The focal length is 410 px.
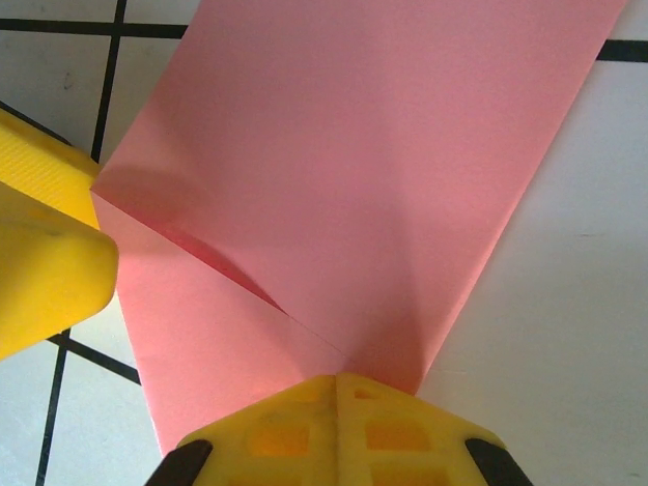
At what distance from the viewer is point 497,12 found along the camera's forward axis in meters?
0.084

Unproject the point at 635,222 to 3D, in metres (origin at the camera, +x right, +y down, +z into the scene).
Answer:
(0.057, -0.004, 0.074)

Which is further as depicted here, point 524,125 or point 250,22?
point 250,22

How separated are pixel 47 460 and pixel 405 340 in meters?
0.130

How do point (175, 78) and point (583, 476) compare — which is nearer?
point (583, 476)

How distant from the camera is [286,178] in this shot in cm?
10.1

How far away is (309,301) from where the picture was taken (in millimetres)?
98

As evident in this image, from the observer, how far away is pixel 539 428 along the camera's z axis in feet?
0.262

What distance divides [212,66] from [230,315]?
66 mm

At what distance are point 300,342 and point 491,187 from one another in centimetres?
5.5

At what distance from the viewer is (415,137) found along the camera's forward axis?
8.9cm

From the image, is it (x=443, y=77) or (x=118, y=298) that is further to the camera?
(x=118, y=298)

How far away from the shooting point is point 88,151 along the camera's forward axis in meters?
0.129

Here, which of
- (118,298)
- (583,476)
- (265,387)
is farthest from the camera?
(118,298)

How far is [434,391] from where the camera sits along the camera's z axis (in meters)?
0.088

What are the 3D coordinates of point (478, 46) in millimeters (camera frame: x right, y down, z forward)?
(32, -41, 85)

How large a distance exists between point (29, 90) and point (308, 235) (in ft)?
0.387

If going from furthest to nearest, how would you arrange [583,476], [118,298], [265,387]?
[118,298]
[265,387]
[583,476]

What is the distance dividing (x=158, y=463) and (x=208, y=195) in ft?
0.258

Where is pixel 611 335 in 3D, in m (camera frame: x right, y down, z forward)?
(0.054, 0.017, 0.076)

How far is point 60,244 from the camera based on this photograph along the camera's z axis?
71mm

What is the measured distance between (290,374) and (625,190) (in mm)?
80

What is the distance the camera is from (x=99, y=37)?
0.420 ft
